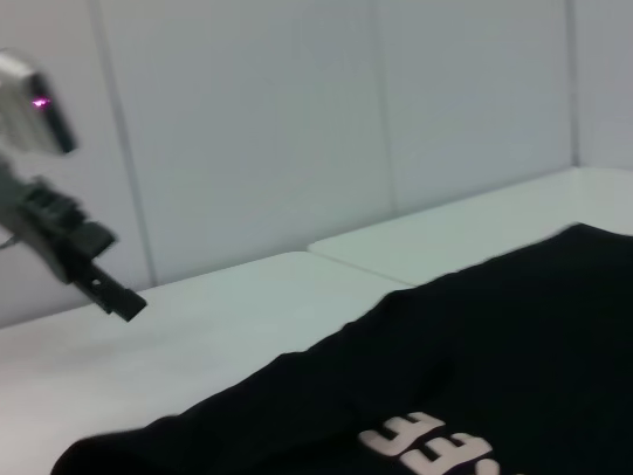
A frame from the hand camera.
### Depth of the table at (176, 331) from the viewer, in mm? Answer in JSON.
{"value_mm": 729}

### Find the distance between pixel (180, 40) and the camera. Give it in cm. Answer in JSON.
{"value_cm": 85.6}

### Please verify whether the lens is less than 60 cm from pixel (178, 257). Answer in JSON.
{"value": false}

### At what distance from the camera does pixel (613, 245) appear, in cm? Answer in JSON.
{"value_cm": 80.2}

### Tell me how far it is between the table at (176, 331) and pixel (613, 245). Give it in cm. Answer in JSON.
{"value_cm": 49.2}

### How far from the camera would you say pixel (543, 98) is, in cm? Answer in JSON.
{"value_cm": 118.6}

